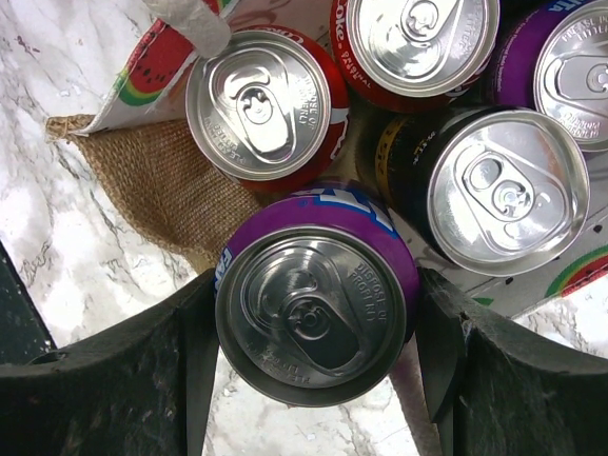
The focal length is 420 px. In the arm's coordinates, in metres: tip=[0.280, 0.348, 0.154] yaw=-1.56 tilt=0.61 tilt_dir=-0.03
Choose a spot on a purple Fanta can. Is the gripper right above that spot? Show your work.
Purple Fanta can: at (311, 312)
Spot straight below the gripper: (320, 275)
Gap right in the image ≈ -0.002 m
Gap up in the image ≈ 0.004 m
Image right, in the arm's axes = (cos(yaw), sin(yaw)) = (cos(-1.56), sin(-1.56)) = (0.011, -1.000)
Image up, in the arm's axes = (-sin(yaw), cos(yaw)) = (1.000, 0.011)
Move = gap right · image right + gap up · image up = -0.002 · (0.011, -1.000) + 0.004 · (1.000, 0.011) = (0.004, 0.002) m
Target = tip + move = (0.280, 0.348) + (0.004, 0.002) = (0.284, 0.350) m
Distance to move = √(0.004² + 0.002²) = 0.004 m
Lined up (within 0.02 m)? 0.004 < 0.02, so yes
